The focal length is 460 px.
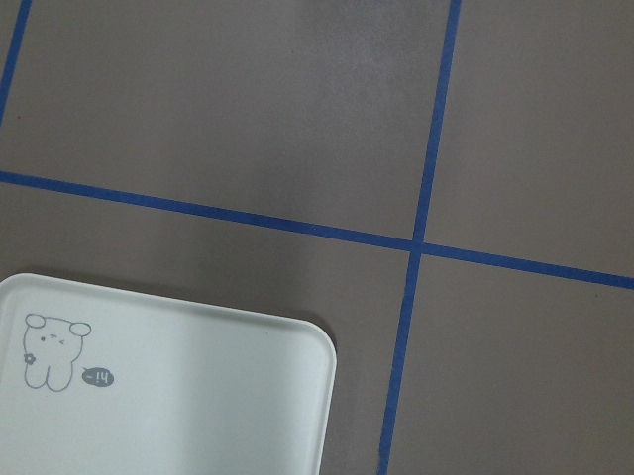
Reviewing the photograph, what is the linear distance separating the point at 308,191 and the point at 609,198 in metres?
0.275

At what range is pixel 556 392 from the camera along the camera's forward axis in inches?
15.89

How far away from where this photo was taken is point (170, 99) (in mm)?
425

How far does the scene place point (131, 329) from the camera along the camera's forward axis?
406 mm

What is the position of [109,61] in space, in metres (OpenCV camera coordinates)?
(-0.195, -0.163, 0.428)

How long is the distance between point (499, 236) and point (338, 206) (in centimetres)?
14.9

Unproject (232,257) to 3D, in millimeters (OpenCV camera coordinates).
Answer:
(-77, 20, 413)

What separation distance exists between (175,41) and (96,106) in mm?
96

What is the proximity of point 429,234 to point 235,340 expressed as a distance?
19.9 centimetres

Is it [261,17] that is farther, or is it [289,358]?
[261,17]

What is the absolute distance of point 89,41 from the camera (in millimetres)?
430

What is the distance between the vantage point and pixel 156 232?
41.5cm

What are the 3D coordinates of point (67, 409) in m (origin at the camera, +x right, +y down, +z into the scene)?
(-0.220, 0.153, 0.401)

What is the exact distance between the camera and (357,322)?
40.8cm

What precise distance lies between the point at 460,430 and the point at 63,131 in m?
0.450

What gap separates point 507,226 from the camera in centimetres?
41.4

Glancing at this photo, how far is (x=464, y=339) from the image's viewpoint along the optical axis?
0.407 m

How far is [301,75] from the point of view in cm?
42.6

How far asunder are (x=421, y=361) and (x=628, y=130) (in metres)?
0.287
